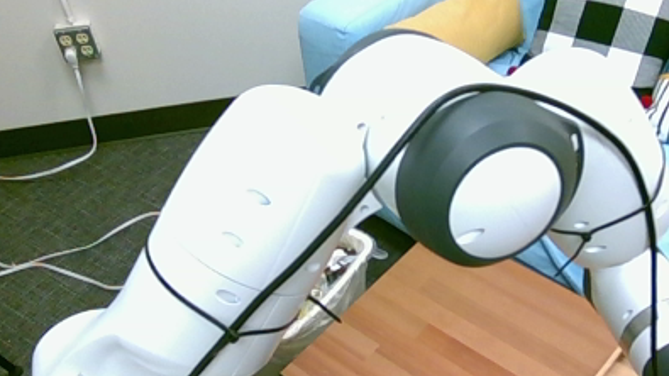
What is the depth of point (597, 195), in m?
0.468
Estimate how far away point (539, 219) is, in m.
0.389
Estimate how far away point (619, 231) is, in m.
0.494
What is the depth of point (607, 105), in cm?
43.8
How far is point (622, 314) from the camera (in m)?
0.698
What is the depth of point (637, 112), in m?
0.459
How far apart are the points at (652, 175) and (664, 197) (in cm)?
2.8
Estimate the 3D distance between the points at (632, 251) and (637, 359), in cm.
20.5
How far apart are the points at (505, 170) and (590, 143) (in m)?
0.112
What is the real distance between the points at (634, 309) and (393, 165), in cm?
40.2
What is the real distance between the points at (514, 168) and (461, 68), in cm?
8.4
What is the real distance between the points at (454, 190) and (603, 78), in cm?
15.6
